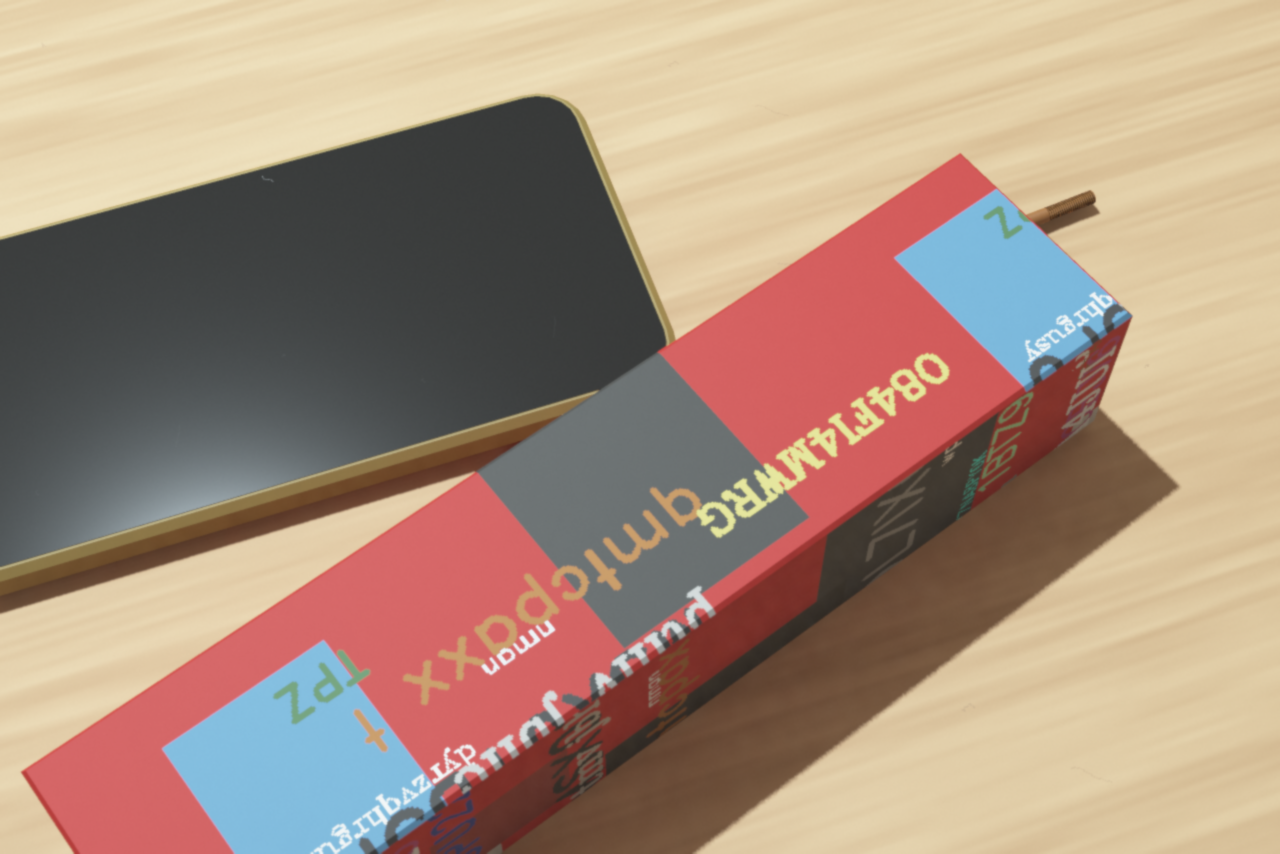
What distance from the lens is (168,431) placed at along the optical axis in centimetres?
38.5

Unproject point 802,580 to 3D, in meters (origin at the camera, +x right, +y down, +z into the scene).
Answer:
(0.027, 0.026, 0.350)

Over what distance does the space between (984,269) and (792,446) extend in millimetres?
50

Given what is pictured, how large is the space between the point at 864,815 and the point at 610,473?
0.243 feet

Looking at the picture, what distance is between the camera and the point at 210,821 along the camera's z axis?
0.316 meters

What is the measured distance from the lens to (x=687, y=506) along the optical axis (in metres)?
0.343

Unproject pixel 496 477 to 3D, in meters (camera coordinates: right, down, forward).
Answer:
(-0.024, 0.008, 0.346)

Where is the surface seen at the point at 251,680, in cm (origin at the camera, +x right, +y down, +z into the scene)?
(-6.1, 4.0, 32.8)

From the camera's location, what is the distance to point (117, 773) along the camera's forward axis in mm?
320

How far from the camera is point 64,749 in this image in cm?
32.2

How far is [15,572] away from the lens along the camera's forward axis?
372 millimetres

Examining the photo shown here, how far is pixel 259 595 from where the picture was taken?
1.238 feet

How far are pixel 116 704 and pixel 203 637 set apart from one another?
0.063ft

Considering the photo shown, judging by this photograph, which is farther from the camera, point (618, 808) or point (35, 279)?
point (35, 279)

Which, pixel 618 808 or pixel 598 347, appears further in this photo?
pixel 598 347

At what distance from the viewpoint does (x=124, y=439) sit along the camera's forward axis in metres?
0.384

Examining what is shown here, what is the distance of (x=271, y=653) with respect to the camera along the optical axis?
0.330m

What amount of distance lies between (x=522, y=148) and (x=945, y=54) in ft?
0.309

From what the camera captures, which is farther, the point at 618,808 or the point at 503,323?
the point at 503,323

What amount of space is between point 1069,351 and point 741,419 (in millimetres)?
58

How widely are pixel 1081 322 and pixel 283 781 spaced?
156 millimetres
